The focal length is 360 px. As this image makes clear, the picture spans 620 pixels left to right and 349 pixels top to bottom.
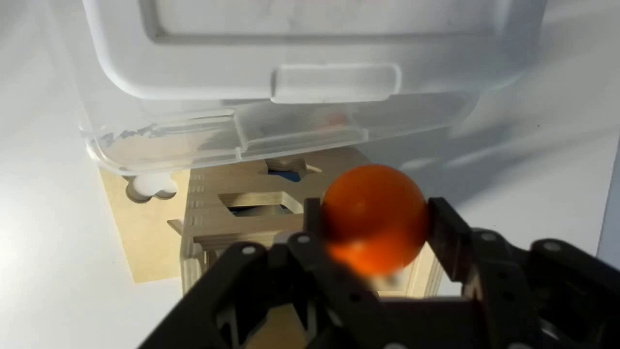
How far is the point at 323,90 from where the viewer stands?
0.497ft

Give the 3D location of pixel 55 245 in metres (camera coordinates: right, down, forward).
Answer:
(-0.191, 0.052, 0.265)

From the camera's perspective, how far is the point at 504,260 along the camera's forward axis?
10.5 cm

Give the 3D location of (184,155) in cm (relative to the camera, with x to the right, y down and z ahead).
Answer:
(-6.1, -1.0, 16.9)

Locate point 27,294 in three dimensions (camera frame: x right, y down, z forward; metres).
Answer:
(-0.220, 0.092, 0.275)

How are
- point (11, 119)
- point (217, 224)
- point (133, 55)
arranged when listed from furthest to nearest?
point (11, 119), point (217, 224), point (133, 55)

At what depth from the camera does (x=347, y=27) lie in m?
0.149

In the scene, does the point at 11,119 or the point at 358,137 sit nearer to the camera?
the point at 358,137

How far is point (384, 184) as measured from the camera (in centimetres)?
15.4

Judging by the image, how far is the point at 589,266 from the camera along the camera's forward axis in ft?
0.349

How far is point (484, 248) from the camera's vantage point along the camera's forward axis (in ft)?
0.382

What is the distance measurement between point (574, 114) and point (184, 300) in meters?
0.349

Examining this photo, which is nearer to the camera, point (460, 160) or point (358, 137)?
point (358, 137)

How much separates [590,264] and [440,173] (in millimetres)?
200

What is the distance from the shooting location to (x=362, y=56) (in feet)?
0.489

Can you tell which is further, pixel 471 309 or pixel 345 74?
pixel 345 74

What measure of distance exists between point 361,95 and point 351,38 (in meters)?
0.024

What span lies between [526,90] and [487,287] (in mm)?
256

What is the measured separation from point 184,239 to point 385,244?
86 millimetres

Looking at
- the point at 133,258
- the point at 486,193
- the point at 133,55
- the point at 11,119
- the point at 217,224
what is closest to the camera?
the point at 133,55

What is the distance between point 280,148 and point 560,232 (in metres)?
0.337

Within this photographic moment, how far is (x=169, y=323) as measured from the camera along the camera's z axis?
8.6 cm

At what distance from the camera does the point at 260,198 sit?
203mm
